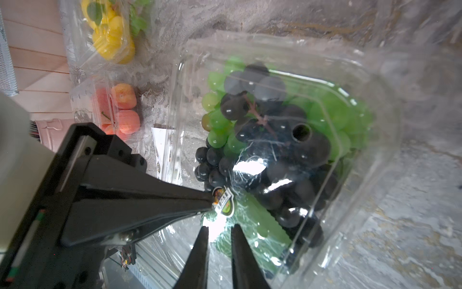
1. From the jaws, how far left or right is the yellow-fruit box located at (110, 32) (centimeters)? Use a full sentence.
Centering the tool tip on the yellow-fruit box located at (110, 32) calls for a sideways translation of 17.6 centimeters left.
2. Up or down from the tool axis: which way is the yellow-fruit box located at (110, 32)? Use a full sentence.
To aim directly at the yellow-fruit box located at (110, 32), the end effector must shift, in its own frame, up.
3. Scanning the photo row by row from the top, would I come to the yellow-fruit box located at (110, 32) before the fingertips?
Yes.
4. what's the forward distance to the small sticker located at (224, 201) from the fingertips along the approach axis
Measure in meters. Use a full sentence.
Counting only the direction the gripper points, the small sticker located at (224, 201) is ahead of the jaw tips by 0.030 meters.
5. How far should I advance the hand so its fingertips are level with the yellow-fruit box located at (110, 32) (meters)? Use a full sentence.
Projected onto the approach axis, the distance from the fingertips to the yellow-fruit box located at (110, 32) comes to 0.231 meters.
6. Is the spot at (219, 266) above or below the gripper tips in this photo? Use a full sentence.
In the photo, the spot at (219, 266) is below the gripper tips.
